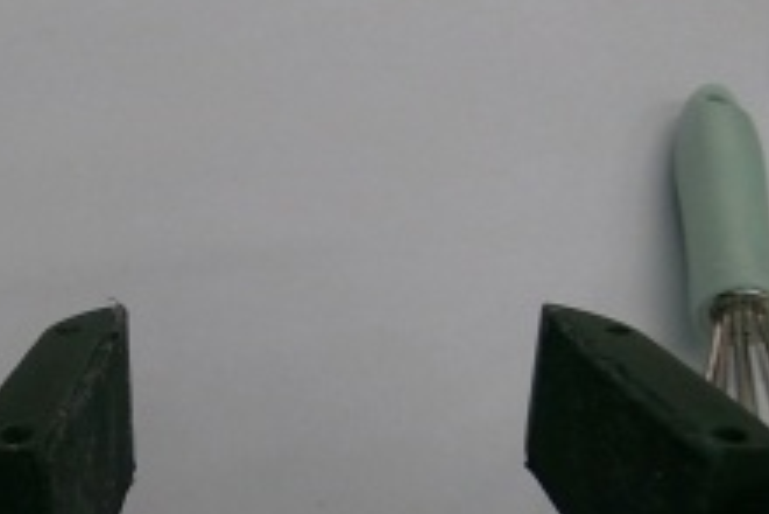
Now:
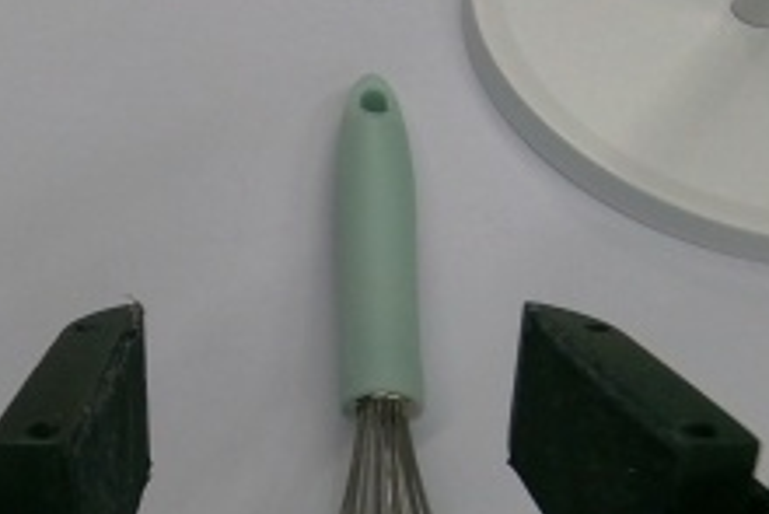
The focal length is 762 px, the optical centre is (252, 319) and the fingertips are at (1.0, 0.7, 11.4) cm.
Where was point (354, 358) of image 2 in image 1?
[704, 271]
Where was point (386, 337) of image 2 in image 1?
[744, 248]
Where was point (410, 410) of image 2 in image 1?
out of view
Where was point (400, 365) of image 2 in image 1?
[761, 271]
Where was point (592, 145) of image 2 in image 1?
out of view
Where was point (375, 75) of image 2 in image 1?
[716, 84]
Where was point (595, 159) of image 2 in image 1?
out of view
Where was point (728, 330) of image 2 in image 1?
out of view
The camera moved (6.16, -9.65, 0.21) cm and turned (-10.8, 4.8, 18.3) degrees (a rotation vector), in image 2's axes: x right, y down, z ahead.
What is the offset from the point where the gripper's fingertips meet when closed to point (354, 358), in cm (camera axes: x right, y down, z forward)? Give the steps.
Same point in image 1: (704, 271)
Lens distortion: small
Without the rotation = (704, 271) rotated by (10.8, -4.8, -18.3) degrees = (581, -1)
Shift in y = -1 - 358 = -359 px
Pixels from centre = -1 - 319 = -320 px
Depth = (focal length × move down - pixels from centre × move ahead) / shift = (762 × (-9.65) - (-320) × 0.21) / (-359) = (-7353.3 - (-67.2)) / (-359) = -7286.1 / (-359) = 20.3 cm
Right of the camera = (x - centre x) × depth / focal length = (354 - 252) × 20.3 / 762 = 2.7 cm
Down from the camera = (y - centre y) × depth / focal length = (358 - 319) × 20.3 / 762 = 1.0 cm
Offset = (right, down, depth) - fingertips = (2.7, 1.0, 20.3) - (1.0, 0.7, 11.4) = (1.7, 0.3, 8.9) cm
Would the fingertips close on that exact spot? no
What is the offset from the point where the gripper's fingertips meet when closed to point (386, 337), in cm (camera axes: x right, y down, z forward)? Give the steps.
Same point in image 1: (744, 248)
Lens distortion: small
Without the rotation = (744, 248) rotated by (10.8, -4.8, -18.3) degrees = (613, -37)
Shift in y = -37 - 337 = -374 px
Pixels from centre = -37 - 319 = -356 px
Depth = (focal length × move down - pixels from centre × move ahead) / shift = (762 × (-9.65) - (-356) × 0.21) / (-374) = (-7353.3 - (-74.76)) / (-374) = -7278.54 / (-374) = 19.5 cm
Right of the camera = (x - centre x) × depth / focal length = (386 - 252) × 19.5 / 762 = 3.4 cm
Down from the camera = (y - centre y) × depth / focal length = (337 - 319) × 19.5 / 762 = 0.5 cm
Offset = (right, down, depth) - fingertips = (3.4, 0.5, 19.5) - (1.0, 0.7, 11.4) = (2.4, -0.2, 8.1) cm
Would the fingertips close on that exact spot? no
